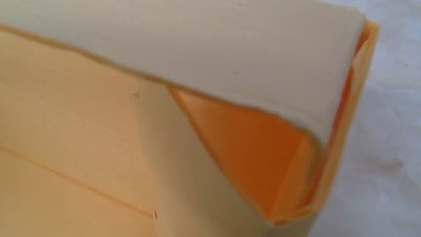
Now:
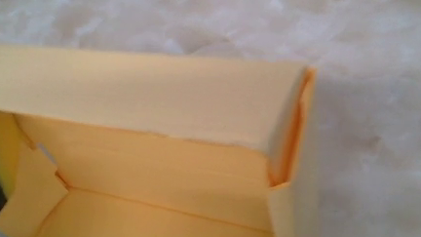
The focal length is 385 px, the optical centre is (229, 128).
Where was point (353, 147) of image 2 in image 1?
[370, 169]
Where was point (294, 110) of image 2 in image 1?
moved
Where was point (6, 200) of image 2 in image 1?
moved
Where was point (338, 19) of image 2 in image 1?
[367, 11]
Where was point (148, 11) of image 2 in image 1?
out of view
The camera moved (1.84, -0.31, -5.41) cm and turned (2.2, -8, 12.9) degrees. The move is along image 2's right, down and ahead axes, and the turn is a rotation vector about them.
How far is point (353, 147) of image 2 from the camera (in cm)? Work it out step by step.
In image 1: (370, 169)
Lens distortion: small
With the camera's turn undone = (370, 169) rotated by (-2.2, 8, -12.9) degrees = (443, 146)
Shift in x = 443 - 353 = 90 px
Pixels from centre = 443 - 229 = 214 px
Depth = (focal length · move right - pixels from centre · move ahead) / shift = (385 · 1.84 - 214 · (-5.41)) / 90 = (708.4 - (-1157.74)) / 90 = 1866.14 / 90 = 20.7 cm
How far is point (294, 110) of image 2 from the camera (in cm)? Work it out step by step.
In image 1: it moved, so can't triangulate
Depth ≈ 9.8 cm
